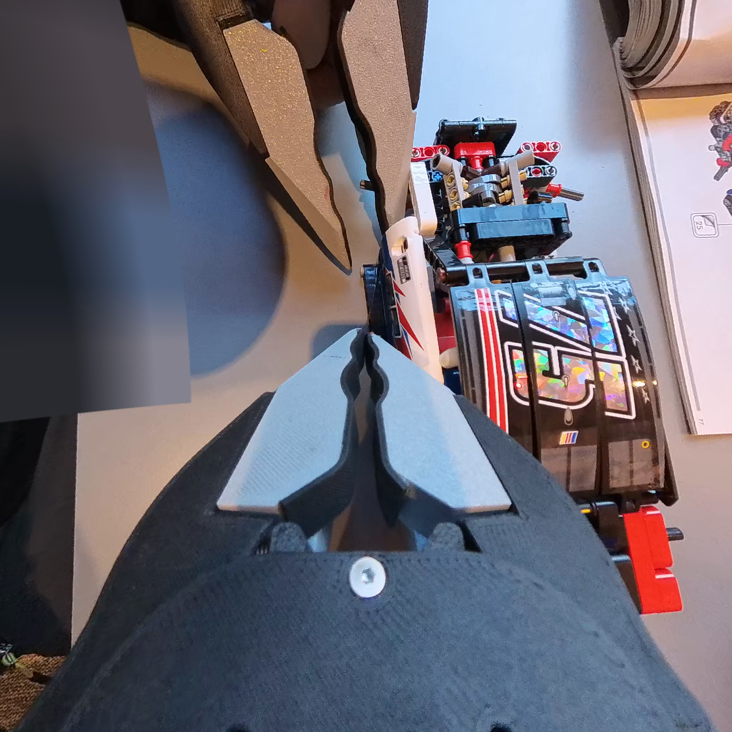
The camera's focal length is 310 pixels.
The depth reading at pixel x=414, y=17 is 4.8 inches.
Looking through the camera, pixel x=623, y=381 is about 4.5 inches away.
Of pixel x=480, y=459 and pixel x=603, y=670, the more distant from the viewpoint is pixel x=480, y=459.
